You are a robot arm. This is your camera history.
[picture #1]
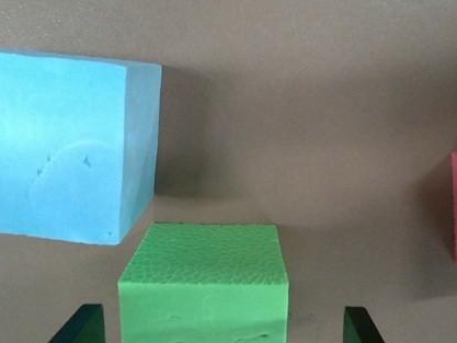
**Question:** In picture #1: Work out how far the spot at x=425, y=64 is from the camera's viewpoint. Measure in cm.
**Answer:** 18.4 cm.

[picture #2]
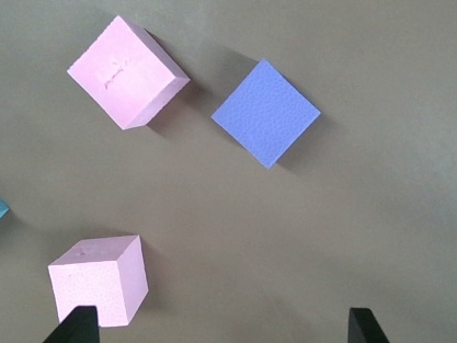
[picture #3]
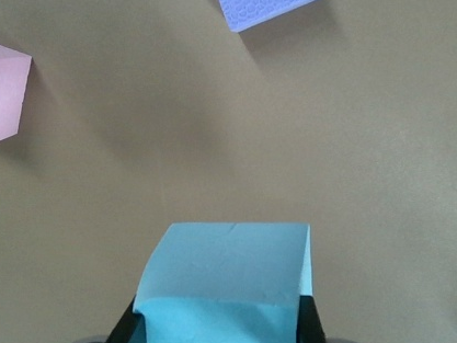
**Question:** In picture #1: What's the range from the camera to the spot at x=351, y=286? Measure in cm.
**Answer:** 21.0 cm.

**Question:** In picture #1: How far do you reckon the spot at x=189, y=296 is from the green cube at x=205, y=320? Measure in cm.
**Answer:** 1.1 cm.

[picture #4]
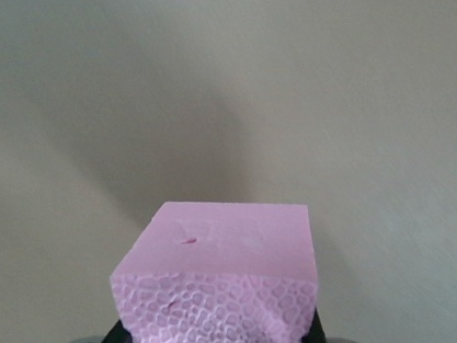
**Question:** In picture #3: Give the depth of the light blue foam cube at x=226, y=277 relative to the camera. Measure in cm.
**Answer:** 14.3 cm.

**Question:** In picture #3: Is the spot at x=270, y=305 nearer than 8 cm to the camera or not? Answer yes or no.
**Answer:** No.

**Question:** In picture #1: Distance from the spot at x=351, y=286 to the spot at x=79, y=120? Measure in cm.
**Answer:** 15.1 cm.

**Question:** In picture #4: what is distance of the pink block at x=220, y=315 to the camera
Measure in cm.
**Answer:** 12.3 cm.

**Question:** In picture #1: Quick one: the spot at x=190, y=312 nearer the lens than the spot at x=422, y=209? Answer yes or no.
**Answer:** Yes.

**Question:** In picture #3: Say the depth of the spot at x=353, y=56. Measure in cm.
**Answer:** 28.5 cm.

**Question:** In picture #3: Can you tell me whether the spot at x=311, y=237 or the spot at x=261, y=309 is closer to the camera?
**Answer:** The spot at x=261, y=309.

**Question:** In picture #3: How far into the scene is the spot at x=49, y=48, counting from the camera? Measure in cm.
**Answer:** 30.3 cm.

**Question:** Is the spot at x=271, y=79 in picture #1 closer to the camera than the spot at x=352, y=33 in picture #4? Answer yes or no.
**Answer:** Yes.

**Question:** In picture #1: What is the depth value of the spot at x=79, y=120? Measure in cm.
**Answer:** 13.7 cm.

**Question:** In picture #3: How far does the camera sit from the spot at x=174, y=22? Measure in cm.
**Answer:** 28.9 cm.

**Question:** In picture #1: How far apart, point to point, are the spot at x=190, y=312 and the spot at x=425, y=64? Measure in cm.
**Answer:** 14.4 cm.

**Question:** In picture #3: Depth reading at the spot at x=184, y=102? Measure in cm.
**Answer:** 30.5 cm.

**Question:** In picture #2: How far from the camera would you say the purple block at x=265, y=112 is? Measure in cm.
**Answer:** 32.4 cm.

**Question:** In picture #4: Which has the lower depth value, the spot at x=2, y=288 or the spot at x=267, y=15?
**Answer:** The spot at x=267, y=15.

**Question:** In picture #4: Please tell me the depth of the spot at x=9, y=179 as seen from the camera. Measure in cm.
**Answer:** 25.5 cm.

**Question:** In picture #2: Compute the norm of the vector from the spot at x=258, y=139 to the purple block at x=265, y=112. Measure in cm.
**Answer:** 2.2 cm.

